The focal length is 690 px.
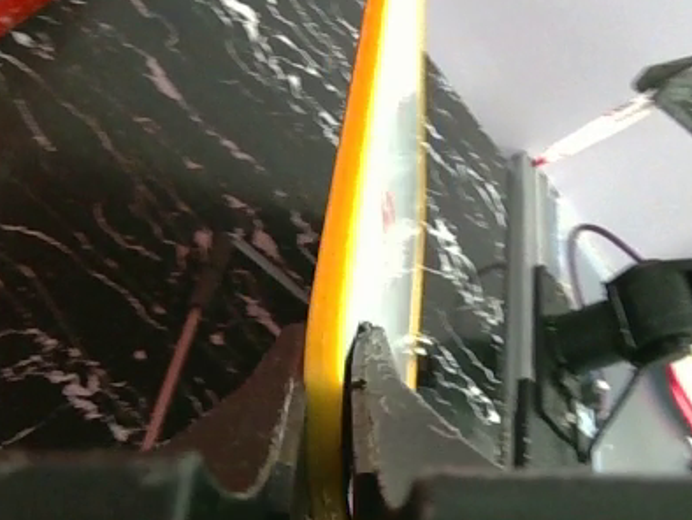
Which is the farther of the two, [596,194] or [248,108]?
[596,194]

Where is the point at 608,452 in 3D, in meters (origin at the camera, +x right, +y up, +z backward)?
(0.268, -0.197, -0.703)

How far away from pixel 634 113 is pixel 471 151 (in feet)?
1.289

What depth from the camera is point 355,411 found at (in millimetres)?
104

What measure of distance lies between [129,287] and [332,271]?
0.723 feet

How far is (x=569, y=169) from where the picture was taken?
910mm

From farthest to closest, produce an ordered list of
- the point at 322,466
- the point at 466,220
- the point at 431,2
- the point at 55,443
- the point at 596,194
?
the point at 596,194
the point at 431,2
the point at 466,220
the point at 55,443
the point at 322,466

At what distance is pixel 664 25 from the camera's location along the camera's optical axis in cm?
76.2

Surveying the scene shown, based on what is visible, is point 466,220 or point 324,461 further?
point 466,220

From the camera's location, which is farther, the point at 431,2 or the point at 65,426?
the point at 431,2

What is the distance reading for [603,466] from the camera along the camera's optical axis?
0.675m

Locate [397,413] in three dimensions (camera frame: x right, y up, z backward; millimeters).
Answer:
(8, -23, -102)

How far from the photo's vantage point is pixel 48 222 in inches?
11.61

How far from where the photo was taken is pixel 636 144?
2.858ft

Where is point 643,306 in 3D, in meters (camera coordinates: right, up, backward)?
(0.262, -0.041, -0.605)

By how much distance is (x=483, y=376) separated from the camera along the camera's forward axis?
559 millimetres

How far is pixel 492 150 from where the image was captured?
80.2 cm

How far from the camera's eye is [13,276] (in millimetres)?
273

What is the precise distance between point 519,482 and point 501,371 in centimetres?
56.7

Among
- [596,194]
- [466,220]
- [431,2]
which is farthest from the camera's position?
[596,194]

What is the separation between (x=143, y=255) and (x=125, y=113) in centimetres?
8.2

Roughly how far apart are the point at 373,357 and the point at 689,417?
983mm
